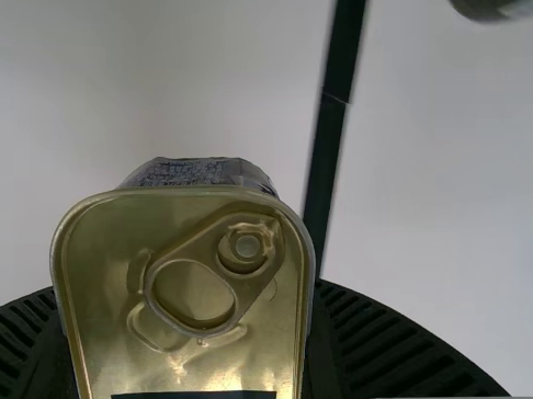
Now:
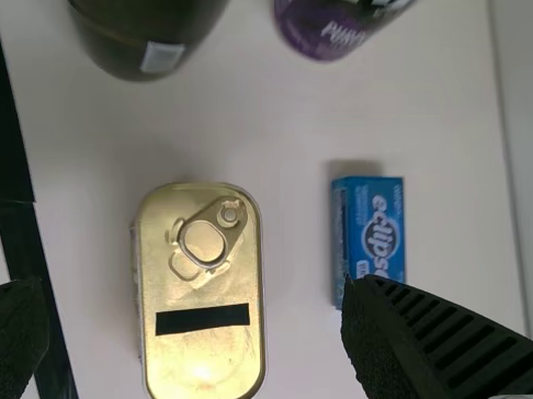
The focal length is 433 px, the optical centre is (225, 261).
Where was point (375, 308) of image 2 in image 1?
on the gripper
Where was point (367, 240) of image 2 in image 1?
out of view
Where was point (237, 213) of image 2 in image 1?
moved
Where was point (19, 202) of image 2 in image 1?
[337, 107]
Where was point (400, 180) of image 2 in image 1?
out of view
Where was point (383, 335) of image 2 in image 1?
on the gripper
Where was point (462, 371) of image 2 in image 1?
on the gripper
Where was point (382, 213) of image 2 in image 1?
out of view
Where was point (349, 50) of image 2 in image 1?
out of view
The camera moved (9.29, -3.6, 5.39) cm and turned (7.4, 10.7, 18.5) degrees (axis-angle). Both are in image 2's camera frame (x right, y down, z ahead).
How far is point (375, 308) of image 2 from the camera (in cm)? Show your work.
Same point in image 1: it moves with the camera, so can't triangulate
Depth ≈ 9.8 cm
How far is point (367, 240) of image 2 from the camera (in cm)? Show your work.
Same point in image 1: out of view, so can't triangulate
Depth ≈ 24.4 cm
